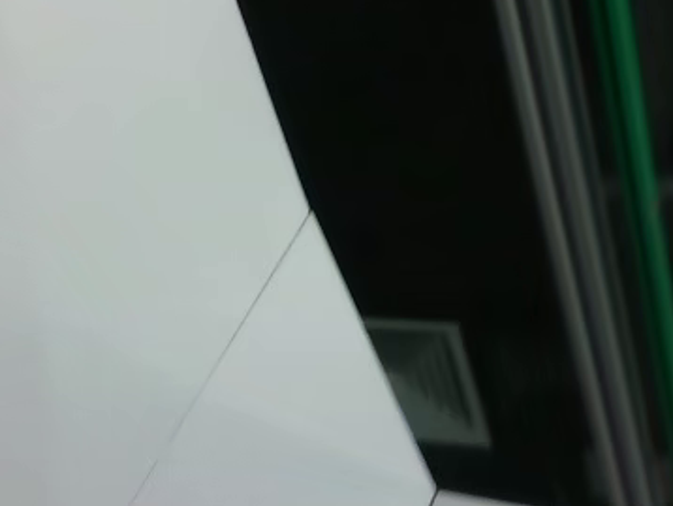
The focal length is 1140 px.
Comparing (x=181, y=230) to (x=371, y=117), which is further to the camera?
(x=371, y=117)

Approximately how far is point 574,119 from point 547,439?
3.950ft

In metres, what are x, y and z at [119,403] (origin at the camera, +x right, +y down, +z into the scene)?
(-0.155, 0.108, 0.808)

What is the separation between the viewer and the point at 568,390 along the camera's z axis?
10.626 ft

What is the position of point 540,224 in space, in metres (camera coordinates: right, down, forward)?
(0.483, -0.066, 2.765)

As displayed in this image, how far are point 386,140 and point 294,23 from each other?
0.370 meters

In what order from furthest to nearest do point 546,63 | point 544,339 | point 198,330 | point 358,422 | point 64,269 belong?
point 544,339 → point 546,63 → point 358,422 → point 198,330 → point 64,269

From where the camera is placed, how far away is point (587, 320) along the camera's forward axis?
9.271 ft

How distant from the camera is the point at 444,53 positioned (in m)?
2.600

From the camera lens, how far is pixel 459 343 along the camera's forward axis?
329.6 cm

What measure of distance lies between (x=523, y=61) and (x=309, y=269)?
1.595 meters

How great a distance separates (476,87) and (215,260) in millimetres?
1807

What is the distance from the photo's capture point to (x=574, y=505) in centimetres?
361.9

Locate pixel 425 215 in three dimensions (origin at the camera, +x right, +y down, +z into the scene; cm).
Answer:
(23.0, -9.7, 298.7)

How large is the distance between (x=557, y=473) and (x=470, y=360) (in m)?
0.507

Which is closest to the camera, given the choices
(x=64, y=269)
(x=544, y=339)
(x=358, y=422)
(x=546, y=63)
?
(x=64, y=269)

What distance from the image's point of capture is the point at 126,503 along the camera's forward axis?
2.661ft

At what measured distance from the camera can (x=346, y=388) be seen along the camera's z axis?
1106mm

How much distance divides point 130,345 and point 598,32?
6.249ft

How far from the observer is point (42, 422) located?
0.739 m

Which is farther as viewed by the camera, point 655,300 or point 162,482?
point 655,300

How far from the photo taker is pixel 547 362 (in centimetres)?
319.2

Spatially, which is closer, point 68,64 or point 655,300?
point 68,64
